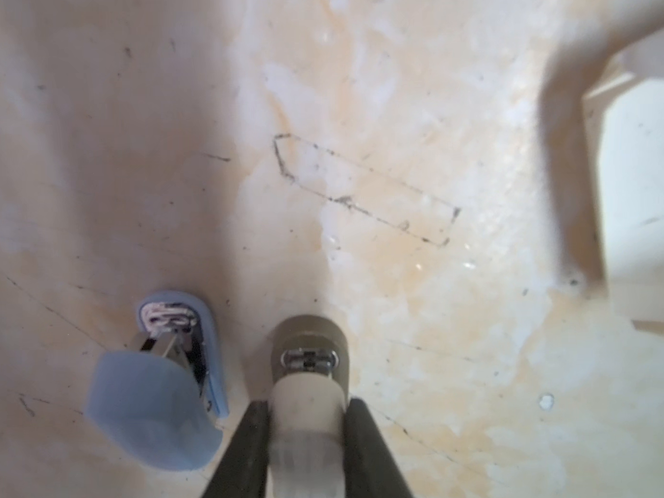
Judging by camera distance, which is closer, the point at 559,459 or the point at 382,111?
the point at 382,111

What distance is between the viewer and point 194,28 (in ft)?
0.250

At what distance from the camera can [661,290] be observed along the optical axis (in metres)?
0.093

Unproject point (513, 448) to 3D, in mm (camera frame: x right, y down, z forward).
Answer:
(72, 75, 141)

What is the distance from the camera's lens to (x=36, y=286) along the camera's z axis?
0.384ft

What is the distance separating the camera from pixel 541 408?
0.425ft

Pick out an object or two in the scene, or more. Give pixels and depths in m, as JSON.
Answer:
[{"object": "light-blue stapler", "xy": [146, 400], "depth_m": 0.087}, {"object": "grey-beige stapler", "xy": [306, 349], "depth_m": 0.110}]

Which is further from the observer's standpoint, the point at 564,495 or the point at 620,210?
the point at 564,495

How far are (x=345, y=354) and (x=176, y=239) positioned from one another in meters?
0.069

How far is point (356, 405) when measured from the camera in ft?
0.298

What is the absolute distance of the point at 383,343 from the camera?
0.120m

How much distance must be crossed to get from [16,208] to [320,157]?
10.6 cm

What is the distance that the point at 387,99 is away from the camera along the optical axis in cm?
8.3

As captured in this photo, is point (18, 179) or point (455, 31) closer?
point (455, 31)

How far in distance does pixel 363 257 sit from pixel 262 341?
51mm

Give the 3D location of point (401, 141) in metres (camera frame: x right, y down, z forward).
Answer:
(0.018, -0.027, 0.087)

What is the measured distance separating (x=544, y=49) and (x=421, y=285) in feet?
0.213

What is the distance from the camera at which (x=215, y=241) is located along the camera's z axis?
4.09 inches
